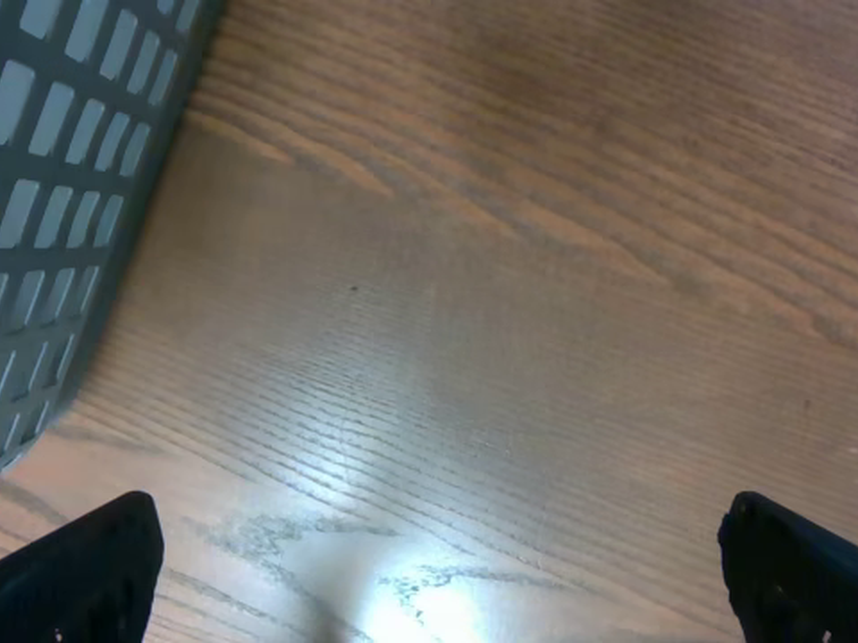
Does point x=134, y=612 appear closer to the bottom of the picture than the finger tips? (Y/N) Y.
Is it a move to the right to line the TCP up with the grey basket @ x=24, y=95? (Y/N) N
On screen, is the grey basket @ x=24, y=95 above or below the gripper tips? The grey basket @ x=24, y=95 appears above the gripper tips in the shot.
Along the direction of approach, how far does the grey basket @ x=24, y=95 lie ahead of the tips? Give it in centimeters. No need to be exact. I'd say 12 cm.
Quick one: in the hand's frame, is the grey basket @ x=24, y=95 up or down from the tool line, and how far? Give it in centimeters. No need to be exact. Move the gripper 6 cm up.
